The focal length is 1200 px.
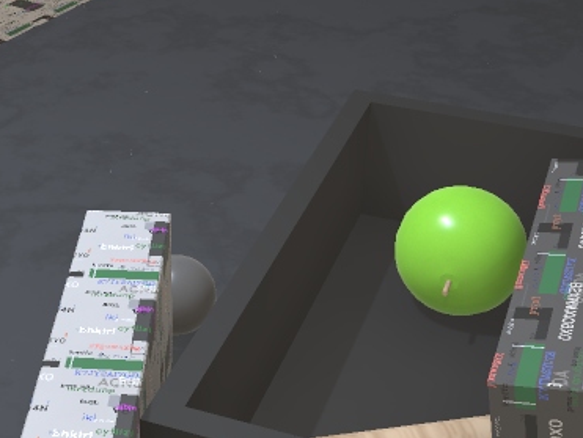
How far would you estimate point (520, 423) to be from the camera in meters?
0.481

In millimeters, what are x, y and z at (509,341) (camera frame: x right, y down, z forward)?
(88, 50, 498)

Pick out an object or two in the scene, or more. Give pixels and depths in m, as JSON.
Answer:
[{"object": "box", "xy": [90, 393], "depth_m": 0.431}]

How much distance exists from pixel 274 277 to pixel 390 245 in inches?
6.14

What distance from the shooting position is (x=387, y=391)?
1.867 ft

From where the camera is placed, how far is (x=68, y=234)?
2.221ft

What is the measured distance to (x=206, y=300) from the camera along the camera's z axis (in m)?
0.586

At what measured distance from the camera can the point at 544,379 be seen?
1.553ft

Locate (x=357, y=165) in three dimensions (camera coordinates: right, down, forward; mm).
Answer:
(36, -29, 668)

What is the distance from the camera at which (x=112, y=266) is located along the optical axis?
0.501m

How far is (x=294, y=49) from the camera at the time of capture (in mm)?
913

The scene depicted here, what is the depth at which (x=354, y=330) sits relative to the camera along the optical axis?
609 millimetres
